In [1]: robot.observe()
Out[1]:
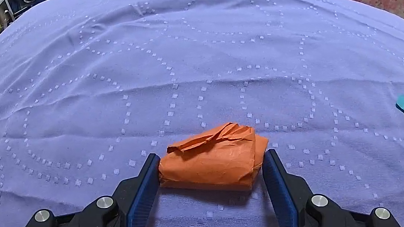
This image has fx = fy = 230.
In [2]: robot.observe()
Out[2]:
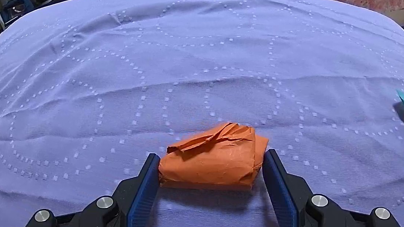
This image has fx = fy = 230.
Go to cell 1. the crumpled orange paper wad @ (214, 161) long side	2.0 inches
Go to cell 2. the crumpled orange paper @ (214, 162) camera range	4.3 inches
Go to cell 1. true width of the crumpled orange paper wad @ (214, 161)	1.3 inches
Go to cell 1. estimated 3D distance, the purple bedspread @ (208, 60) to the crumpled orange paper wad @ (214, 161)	4.1 inches
